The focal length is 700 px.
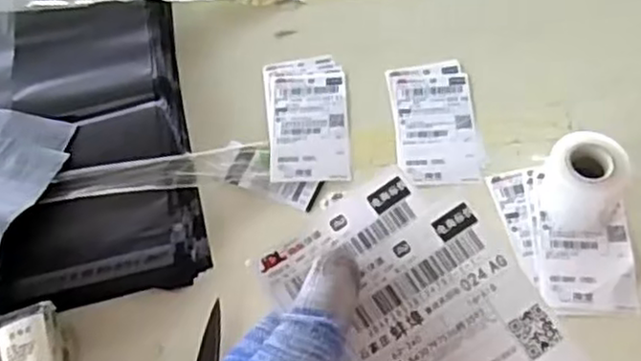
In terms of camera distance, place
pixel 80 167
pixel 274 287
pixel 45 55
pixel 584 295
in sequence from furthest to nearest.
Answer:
pixel 45 55
pixel 80 167
pixel 584 295
pixel 274 287

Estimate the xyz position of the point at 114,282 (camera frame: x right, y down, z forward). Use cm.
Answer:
(-18.0, 8.8, 61.6)

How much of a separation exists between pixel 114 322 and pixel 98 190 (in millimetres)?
122

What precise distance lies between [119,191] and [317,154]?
0.188 m

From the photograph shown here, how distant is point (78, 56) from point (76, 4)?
73mm

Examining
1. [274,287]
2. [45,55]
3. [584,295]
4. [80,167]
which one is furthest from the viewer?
[45,55]

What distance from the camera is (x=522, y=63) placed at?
27.57 inches

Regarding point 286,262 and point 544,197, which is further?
point 544,197

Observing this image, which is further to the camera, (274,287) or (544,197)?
(544,197)

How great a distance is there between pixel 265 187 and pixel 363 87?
147 millimetres

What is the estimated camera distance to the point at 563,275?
596mm

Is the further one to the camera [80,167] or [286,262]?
[80,167]

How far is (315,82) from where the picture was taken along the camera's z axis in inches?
28.12

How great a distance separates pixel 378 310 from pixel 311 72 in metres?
0.468

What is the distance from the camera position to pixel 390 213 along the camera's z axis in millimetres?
293

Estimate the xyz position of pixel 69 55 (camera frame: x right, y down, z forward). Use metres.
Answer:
(-0.268, -0.134, 0.734)

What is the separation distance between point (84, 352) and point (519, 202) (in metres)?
0.397

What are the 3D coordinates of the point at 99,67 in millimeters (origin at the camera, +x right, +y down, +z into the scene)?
(-231, -118, 717)

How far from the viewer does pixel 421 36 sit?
28.85 inches

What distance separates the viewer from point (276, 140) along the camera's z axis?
2.231ft

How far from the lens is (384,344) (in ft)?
0.922

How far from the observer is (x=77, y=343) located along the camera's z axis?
0.597 metres

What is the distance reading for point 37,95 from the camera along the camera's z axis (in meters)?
0.704
